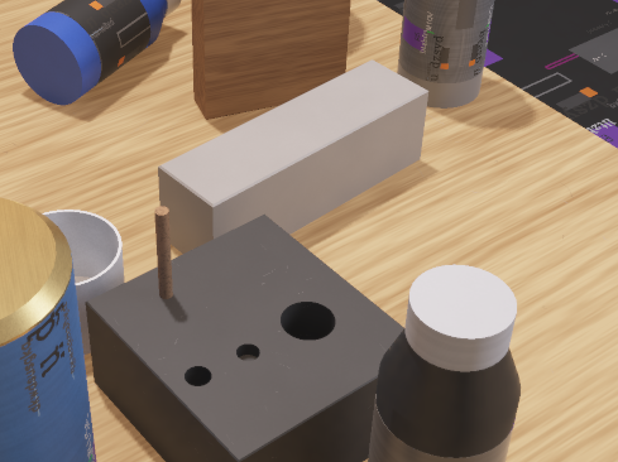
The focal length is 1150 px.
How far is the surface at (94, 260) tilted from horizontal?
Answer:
90°
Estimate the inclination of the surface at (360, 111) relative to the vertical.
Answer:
90°
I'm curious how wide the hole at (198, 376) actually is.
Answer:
1 cm
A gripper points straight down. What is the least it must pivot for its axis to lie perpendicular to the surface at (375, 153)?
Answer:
90°
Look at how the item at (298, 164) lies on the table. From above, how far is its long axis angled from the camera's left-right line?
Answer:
44°
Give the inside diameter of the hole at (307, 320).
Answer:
2 cm
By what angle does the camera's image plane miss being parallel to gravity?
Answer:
40°
